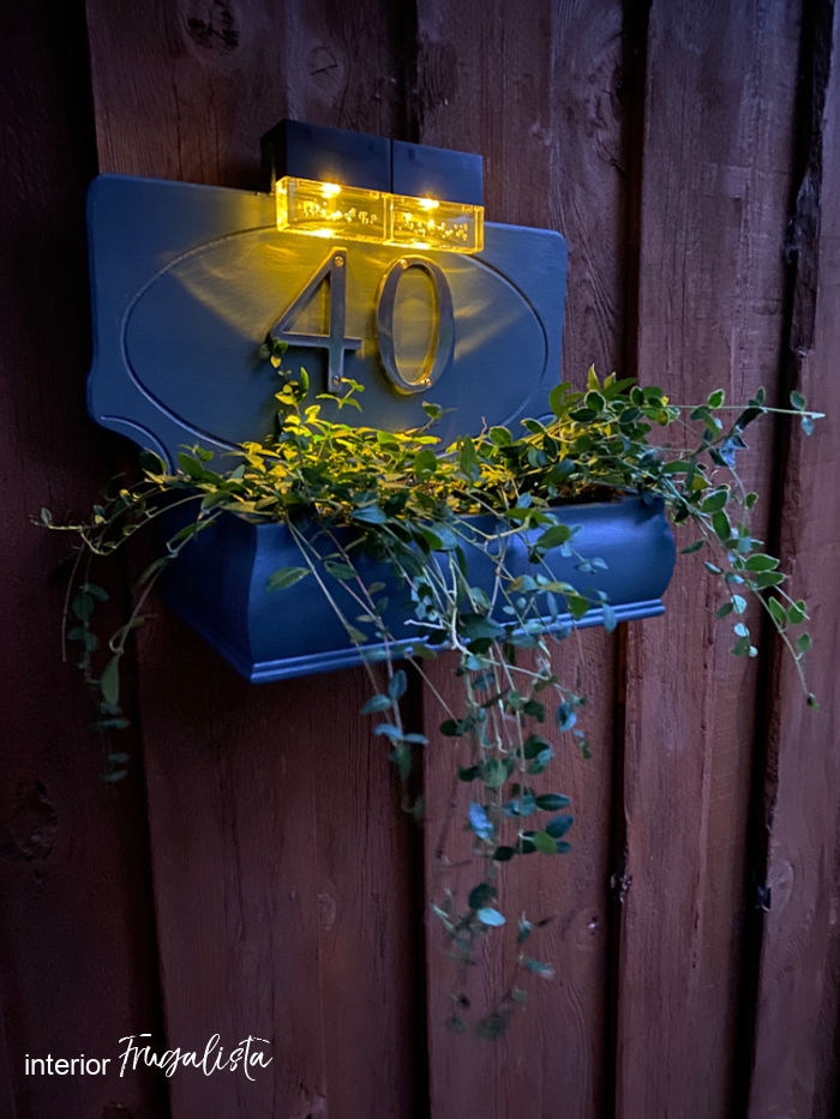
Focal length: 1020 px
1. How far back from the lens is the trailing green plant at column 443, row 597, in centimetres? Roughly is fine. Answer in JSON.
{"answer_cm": 61}
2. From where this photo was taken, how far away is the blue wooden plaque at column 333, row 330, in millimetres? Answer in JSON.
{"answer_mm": 738}
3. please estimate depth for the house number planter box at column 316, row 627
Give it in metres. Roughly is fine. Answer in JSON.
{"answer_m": 0.59}
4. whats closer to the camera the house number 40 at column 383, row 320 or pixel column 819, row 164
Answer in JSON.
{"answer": "house number 40 at column 383, row 320"}
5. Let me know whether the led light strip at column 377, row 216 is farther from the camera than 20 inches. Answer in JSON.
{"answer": true}
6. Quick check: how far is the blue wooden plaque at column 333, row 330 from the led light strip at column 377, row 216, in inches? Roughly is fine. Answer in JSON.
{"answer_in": 3}
